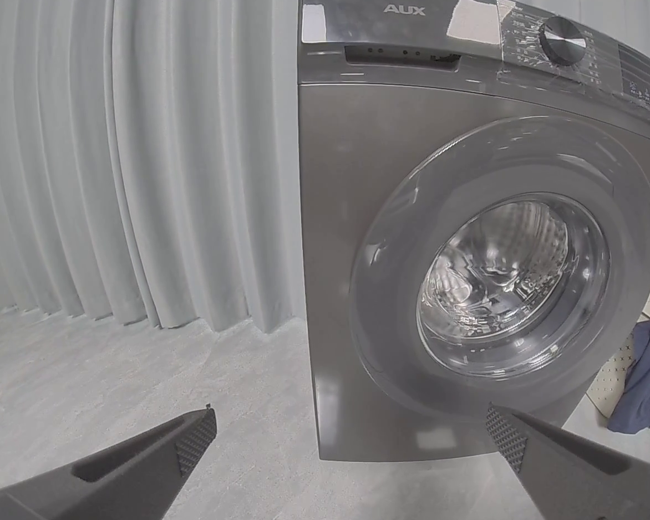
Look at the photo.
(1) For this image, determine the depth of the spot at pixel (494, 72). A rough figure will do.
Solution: 24 centimetres
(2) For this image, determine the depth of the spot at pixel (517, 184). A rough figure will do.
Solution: 28 centimetres
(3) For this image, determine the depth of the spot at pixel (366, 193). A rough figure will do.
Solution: 32 centimetres
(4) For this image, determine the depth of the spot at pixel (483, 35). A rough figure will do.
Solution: 23 centimetres
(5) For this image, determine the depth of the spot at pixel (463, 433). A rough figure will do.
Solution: 50 centimetres
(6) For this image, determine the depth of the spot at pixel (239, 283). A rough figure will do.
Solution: 103 centimetres
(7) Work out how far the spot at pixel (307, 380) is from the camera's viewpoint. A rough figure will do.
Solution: 82 centimetres
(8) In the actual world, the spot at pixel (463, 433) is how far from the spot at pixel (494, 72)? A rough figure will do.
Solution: 62 centimetres
